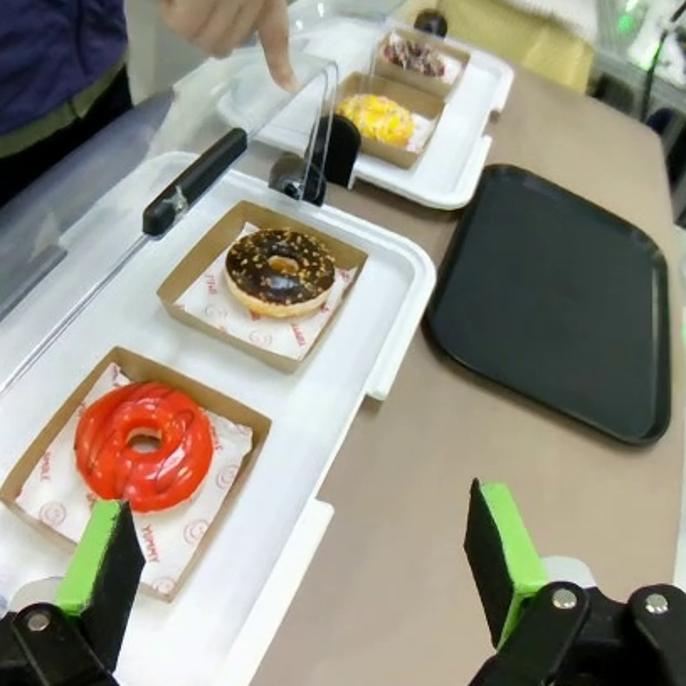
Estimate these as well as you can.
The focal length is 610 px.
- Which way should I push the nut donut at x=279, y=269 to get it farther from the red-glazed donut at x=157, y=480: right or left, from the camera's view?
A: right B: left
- A: right
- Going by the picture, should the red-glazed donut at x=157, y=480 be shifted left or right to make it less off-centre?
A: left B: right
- B: right
